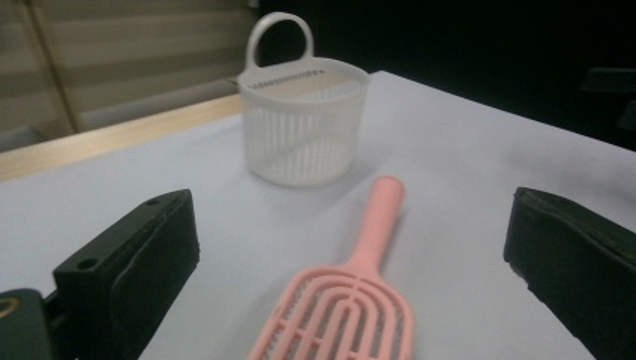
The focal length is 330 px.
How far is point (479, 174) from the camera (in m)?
0.377
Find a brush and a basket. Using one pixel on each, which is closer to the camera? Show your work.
Brush: at (360, 293), depth: about 19.2 cm
Basket: at (303, 125), depth: about 27.0 cm
Comparison: 19.2 < 27.0
Closer: brush
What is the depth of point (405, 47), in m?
1.207
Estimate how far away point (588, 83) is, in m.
0.352
